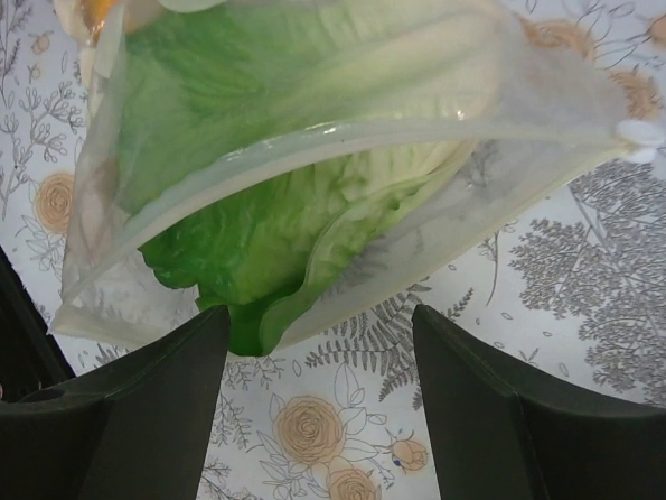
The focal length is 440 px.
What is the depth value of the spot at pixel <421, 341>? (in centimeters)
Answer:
roughly 13.7cm
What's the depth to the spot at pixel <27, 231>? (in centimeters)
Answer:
roughly 28.7cm
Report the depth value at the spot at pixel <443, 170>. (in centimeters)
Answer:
roughly 19.2cm
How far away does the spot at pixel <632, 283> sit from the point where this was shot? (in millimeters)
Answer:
roughly 217mm
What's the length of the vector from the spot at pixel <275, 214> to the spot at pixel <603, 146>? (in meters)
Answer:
roughly 0.171m
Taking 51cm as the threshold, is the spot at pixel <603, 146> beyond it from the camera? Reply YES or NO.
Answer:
NO
